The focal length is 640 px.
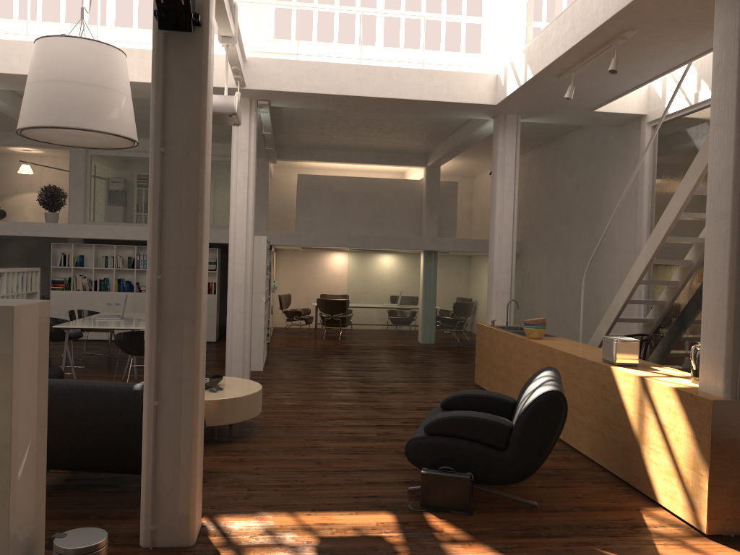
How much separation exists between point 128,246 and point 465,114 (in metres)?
9.86

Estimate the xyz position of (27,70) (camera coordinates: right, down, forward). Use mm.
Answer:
(-5312, -3214, 9949)

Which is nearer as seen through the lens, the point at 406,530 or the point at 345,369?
the point at 406,530

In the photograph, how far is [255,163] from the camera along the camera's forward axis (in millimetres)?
11189

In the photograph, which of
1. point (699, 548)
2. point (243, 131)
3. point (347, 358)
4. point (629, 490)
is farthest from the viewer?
point (347, 358)

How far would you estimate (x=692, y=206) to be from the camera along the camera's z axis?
10.1 meters

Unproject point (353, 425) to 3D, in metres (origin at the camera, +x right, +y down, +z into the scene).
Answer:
(-0.23, 2.02, 8.77)

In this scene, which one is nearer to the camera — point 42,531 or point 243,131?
point 42,531

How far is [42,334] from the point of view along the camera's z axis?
4013 mm

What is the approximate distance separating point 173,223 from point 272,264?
13101 millimetres

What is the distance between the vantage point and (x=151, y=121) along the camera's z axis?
4.82 m

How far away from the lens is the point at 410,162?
1790 centimetres

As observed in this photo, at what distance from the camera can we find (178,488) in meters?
4.88

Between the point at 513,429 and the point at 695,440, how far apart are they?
1541 mm

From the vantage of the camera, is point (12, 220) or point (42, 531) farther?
point (12, 220)

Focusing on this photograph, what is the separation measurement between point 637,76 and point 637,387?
4.87 metres

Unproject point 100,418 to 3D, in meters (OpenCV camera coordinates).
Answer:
(-2.26, 1.18, 5.39)

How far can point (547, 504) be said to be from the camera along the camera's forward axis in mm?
6031

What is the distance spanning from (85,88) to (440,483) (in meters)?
5.86

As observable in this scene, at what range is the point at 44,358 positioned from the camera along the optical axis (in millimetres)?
4049

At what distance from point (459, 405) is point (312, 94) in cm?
599

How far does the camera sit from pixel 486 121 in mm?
12431

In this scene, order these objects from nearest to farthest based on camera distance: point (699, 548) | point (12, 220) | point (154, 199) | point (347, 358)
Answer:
1. point (154, 199)
2. point (699, 548)
3. point (347, 358)
4. point (12, 220)
